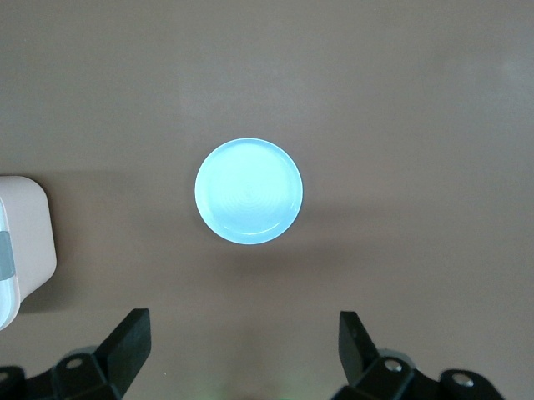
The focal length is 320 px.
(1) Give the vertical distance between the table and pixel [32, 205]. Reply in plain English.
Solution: Relative to the table, the height of pixel [32, 205] is 5.9 centimetres.
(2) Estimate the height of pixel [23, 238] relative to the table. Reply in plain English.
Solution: Relative to the table, the height of pixel [23, 238] is 10.2 centimetres.
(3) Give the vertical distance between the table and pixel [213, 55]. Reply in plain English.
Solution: Relative to the table, the height of pixel [213, 55] is 0.0 centimetres.
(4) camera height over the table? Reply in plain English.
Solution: The camera is 56.7 centimetres above the table.
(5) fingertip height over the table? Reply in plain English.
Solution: The fingertips are 41.6 centimetres off the table.
